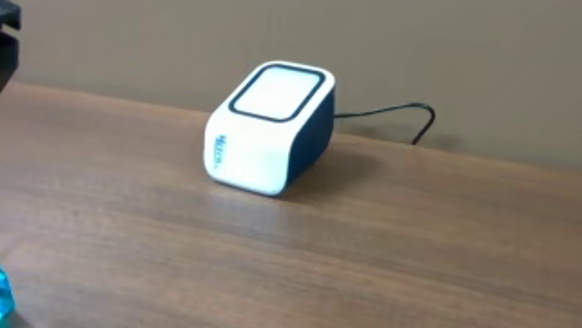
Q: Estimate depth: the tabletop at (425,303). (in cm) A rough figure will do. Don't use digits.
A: Forty centimetres.
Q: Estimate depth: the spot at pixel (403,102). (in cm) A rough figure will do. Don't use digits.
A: Sixty-four centimetres.
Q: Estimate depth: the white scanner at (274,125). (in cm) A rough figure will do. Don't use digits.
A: Fifty-three centimetres.
